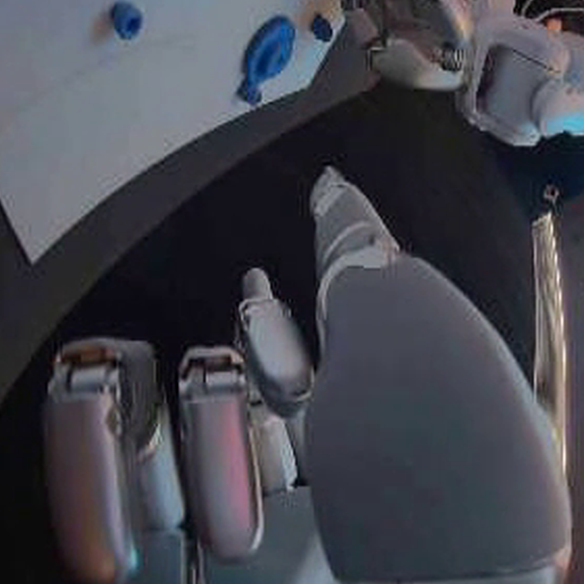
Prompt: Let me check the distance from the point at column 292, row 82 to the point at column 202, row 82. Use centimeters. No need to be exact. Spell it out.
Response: eighteen centimetres

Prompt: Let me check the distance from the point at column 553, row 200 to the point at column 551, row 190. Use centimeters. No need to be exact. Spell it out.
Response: nine centimetres

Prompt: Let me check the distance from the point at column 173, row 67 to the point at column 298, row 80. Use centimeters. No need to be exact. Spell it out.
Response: twenty-four centimetres

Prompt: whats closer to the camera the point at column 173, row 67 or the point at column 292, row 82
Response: the point at column 173, row 67

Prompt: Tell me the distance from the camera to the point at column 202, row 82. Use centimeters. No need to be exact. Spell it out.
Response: twenty-two centimetres

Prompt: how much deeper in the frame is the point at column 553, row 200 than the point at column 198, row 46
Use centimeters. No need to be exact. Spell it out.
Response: one hundred seventy centimetres

